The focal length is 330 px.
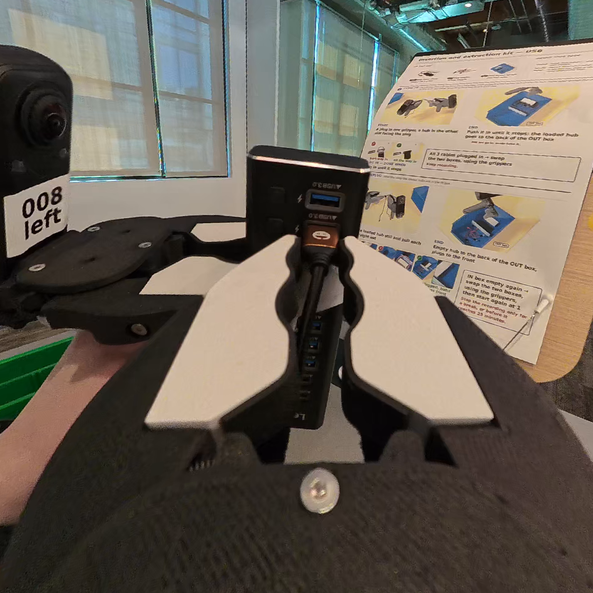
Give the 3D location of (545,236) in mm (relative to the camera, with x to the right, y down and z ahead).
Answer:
(272, -68, 338)

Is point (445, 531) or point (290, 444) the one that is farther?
point (290, 444)

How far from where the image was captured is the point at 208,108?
10.089 feet

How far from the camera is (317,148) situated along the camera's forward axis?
14.441 ft

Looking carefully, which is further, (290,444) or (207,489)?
(290,444)

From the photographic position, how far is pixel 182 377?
0.08 m

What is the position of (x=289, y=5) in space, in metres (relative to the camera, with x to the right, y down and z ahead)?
(-0.070, -2.848, 2.936)

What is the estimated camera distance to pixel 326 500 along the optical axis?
0.182 ft

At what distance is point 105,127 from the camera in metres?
2.53

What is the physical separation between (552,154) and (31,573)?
18.51 inches

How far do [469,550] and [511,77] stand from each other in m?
0.54

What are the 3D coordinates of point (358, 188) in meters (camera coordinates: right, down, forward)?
(0.026, -0.046, 0.132)

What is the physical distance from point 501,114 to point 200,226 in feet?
1.33

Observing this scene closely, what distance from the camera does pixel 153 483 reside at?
61mm

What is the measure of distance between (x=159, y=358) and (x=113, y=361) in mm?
101

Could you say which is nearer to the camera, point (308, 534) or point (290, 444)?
point (308, 534)

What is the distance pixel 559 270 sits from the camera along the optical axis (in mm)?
332

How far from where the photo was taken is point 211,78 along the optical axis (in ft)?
9.84

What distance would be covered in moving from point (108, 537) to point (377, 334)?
0.06 metres

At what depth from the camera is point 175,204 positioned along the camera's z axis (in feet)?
10.12

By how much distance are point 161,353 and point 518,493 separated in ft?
0.24
